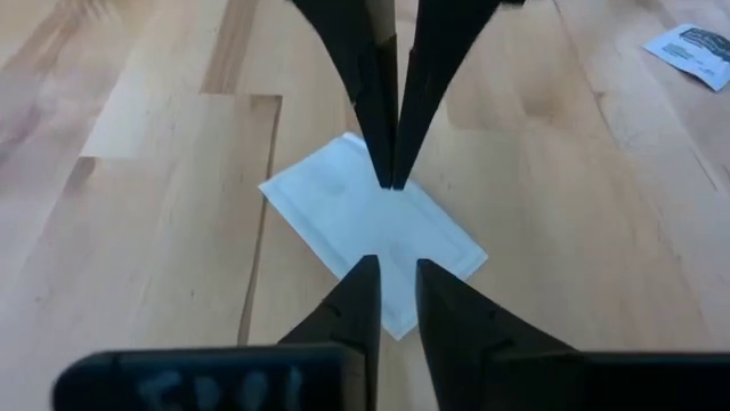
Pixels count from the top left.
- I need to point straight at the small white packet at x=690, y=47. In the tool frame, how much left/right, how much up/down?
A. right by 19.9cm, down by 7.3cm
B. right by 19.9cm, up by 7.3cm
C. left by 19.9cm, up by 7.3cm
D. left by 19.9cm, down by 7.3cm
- B
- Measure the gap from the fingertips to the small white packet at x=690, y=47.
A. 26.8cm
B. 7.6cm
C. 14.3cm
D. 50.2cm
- A
